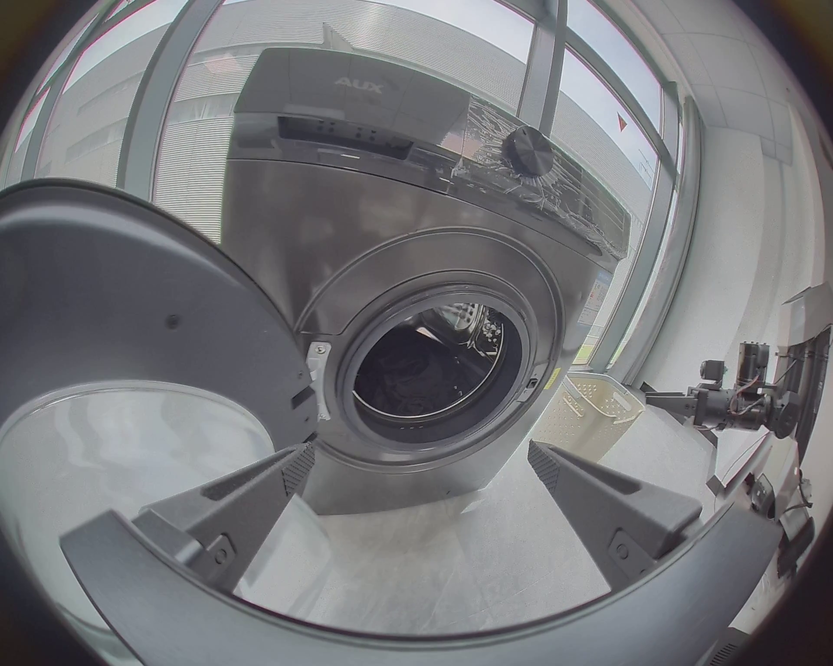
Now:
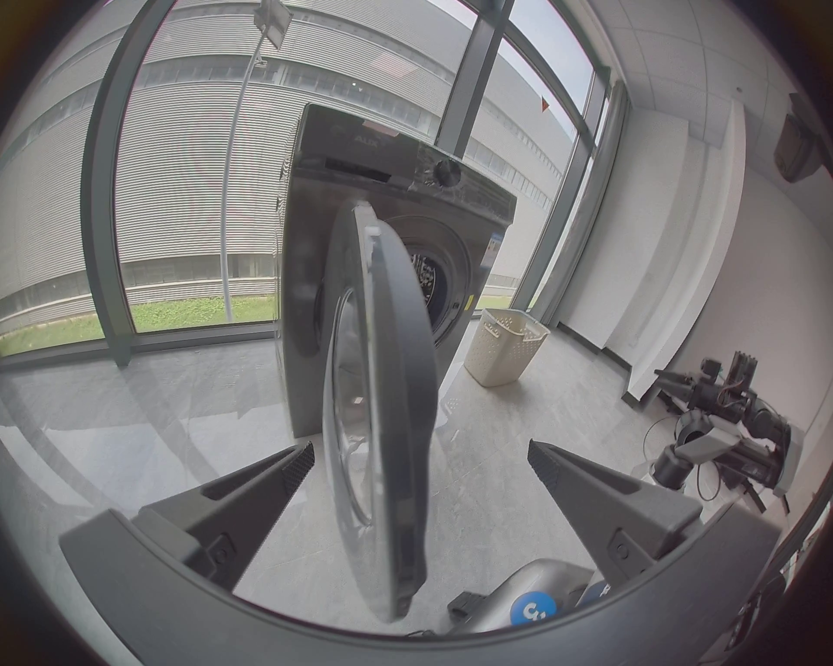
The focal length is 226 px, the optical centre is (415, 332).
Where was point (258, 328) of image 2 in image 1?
hidden
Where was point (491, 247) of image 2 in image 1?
[595, 294]
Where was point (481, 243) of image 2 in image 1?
[582, 288]
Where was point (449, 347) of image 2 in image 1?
[515, 436]
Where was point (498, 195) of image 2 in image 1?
[609, 210]
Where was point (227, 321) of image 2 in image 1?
hidden
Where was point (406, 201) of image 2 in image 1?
[451, 198]
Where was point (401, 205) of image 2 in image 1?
[440, 206]
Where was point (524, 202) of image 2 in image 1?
hidden
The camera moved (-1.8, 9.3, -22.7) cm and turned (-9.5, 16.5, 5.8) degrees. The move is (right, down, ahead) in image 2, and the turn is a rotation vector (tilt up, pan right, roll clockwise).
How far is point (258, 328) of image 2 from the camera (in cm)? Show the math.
In image 1: hidden, so can't triangulate
Estimated depth ≈ 96.3 cm
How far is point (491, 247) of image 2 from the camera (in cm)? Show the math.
In image 1: (595, 294)
Lens distortion: too large to triangulate
Estimated depth ≈ 62.1 cm
